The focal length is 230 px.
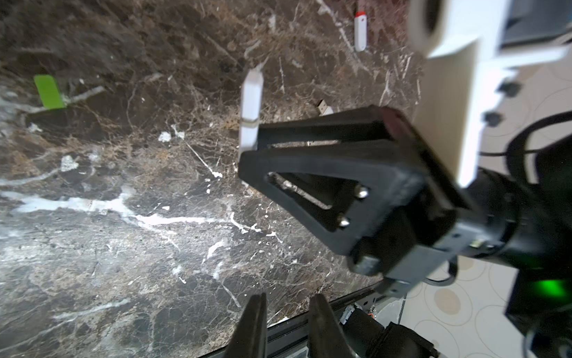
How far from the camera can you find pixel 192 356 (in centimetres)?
25.5

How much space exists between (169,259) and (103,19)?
0.592 feet

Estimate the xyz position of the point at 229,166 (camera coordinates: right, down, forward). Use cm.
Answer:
(-5.7, -1.2, 23.4)

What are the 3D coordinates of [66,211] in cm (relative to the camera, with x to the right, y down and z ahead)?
(-15.3, 2.1, 16.2)

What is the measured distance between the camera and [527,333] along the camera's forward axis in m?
0.143

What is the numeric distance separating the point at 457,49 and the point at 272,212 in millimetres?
228

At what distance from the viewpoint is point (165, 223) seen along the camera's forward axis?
0.675 feet

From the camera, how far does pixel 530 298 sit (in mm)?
145

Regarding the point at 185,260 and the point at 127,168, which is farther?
the point at 185,260

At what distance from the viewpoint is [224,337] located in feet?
0.908

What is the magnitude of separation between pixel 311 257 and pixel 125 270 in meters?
0.236

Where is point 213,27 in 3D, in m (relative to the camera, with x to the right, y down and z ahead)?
(-0.062, -0.121, 0.197)

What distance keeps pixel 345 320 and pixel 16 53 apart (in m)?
0.500

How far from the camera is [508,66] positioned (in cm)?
8.4

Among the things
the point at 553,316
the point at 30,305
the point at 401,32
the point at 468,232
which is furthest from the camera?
the point at 401,32

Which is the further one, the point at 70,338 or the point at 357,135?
the point at 70,338

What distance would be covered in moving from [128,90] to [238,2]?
119 millimetres

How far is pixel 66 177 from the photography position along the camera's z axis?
15.8 cm

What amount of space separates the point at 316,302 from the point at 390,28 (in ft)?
1.332

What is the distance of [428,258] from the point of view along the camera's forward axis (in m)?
0.105

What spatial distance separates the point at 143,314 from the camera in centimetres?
21.1

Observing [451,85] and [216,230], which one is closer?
[451,85]

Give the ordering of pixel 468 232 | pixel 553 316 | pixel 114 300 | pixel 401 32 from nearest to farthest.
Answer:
pixel 468 232 < pixel 553 316 < pixel 114 300 < pixel 401 32
